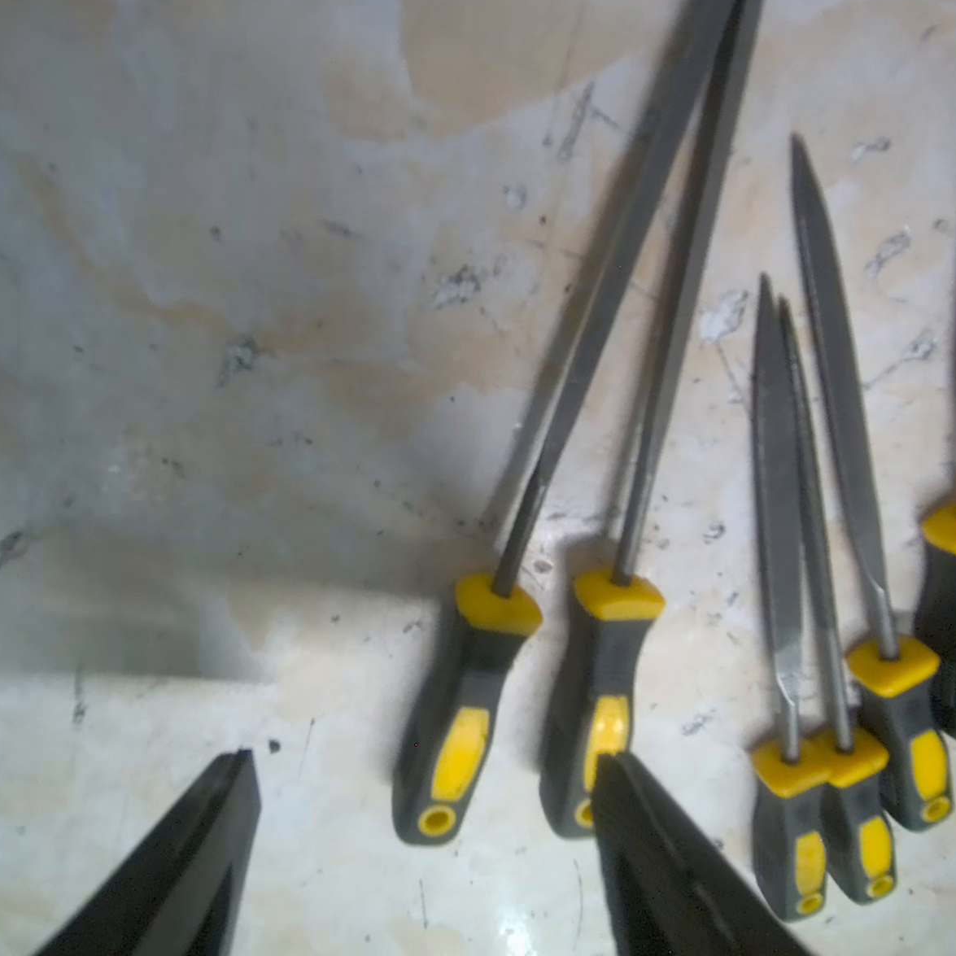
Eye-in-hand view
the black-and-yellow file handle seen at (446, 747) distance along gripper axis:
1.2 cm.
